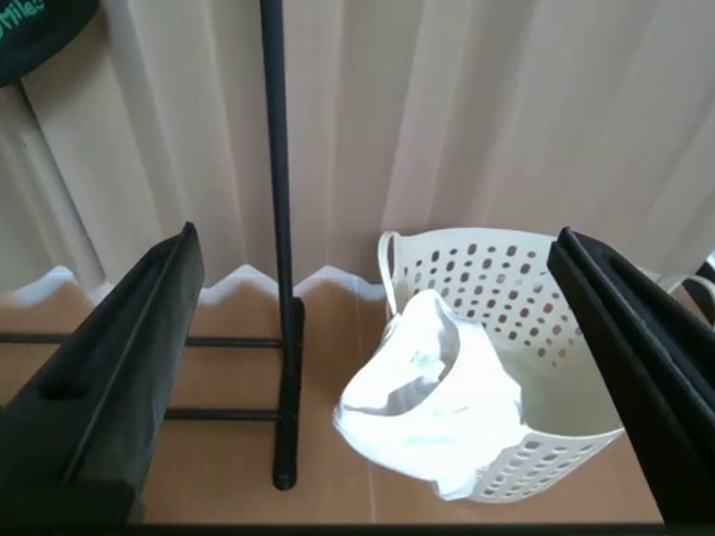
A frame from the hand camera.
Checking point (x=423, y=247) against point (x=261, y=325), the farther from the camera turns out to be point (x=261, y=325).
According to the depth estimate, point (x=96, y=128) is 32.2 inches from the camera.
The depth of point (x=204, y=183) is 36.4 inches.
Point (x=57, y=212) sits 36.4 inches from the camera.
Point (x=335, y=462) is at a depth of 33.8 inches.
